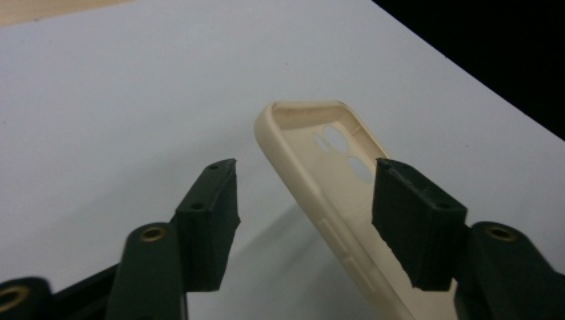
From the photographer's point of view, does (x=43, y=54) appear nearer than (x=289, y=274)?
No

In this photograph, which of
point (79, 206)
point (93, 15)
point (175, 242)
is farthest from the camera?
point (93, 15)

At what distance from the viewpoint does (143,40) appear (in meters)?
0.26

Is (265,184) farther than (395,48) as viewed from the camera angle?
No

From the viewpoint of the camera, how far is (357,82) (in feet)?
1.04

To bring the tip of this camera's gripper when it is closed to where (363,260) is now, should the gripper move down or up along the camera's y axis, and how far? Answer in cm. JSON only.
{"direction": "down", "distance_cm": 2.5}

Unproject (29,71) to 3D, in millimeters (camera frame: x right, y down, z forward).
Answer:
(-189, -67, 214)

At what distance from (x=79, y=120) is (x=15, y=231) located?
0.268 feet

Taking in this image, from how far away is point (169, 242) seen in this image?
6.0cm

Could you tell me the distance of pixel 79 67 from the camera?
0.749 feet

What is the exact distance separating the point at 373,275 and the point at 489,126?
0.34 meters

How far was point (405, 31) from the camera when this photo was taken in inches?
15.85

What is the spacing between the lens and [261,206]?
0.21 metres

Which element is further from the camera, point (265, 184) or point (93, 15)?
point (93, 15)

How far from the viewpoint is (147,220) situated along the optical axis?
0.604ft

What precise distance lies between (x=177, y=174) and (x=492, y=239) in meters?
0.19

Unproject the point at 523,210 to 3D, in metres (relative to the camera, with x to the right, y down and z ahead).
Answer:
(0.236, 0.049, 0.281)

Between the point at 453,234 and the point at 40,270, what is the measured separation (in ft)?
0.65

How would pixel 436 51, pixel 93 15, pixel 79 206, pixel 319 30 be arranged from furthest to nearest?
1. pixel 436 51
2. pixel 319 30
3. pixel 93 15
4. pixel 79 206

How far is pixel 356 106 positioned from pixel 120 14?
24.5cm

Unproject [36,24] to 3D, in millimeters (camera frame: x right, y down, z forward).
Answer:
(-203, -112, 238)

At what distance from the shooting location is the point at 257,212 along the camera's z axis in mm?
208

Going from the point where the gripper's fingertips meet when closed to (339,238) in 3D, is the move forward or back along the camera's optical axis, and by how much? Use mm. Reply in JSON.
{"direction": "back", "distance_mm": 19}

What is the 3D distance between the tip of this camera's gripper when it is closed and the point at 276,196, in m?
0.11

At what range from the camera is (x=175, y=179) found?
0.20 meters

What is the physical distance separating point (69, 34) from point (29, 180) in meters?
0.14

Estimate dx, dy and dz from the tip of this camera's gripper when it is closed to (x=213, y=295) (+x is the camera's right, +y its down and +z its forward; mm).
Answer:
(-51, 73, 59)
